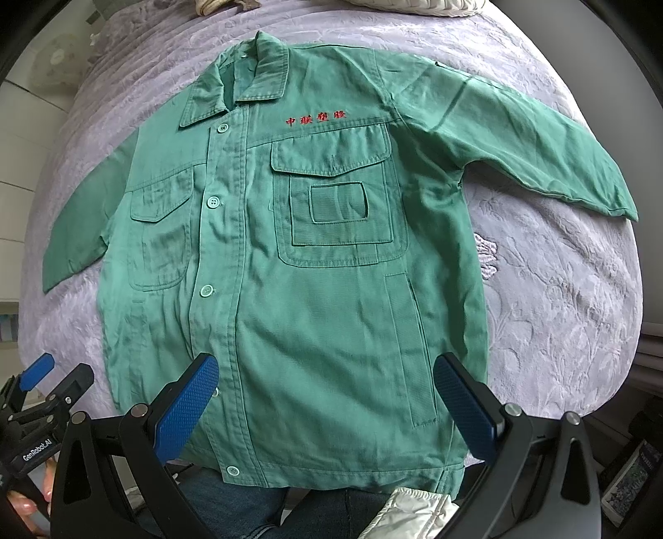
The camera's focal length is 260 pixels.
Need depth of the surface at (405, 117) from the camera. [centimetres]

Approximately 25.2 cm.

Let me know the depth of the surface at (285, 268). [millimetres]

It's 270 mm away.

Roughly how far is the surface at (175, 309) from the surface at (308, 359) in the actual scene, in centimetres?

Roughly 19.5 cm in a straight line.

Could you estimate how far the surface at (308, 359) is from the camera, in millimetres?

241 mm.

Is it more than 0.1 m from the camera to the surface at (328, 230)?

yes

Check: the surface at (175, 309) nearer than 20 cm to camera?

no

